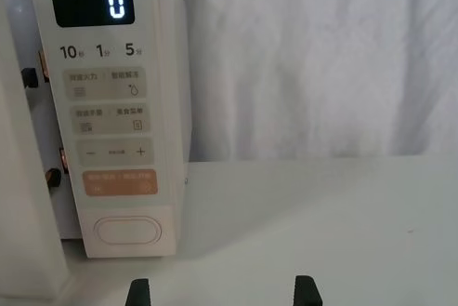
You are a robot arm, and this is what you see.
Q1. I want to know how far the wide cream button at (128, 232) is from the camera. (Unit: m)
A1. 0.310 m

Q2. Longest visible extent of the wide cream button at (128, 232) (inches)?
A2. 2.2 in

